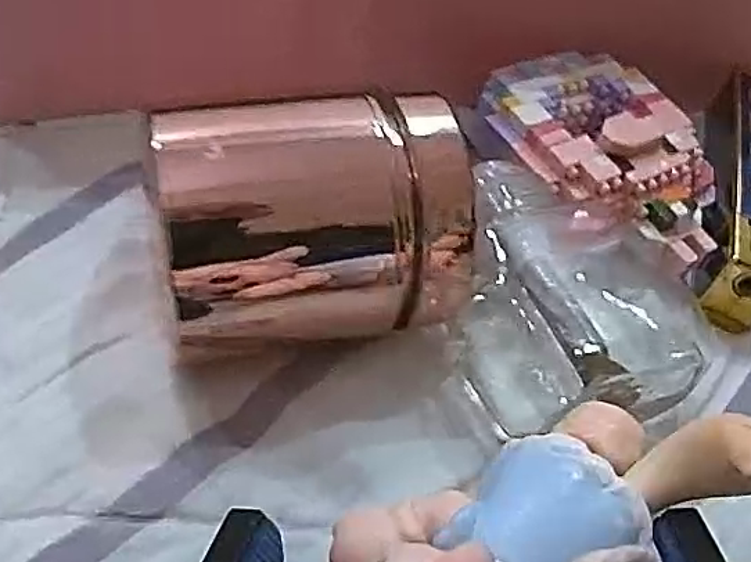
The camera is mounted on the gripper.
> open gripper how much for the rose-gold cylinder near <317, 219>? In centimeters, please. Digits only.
5.0
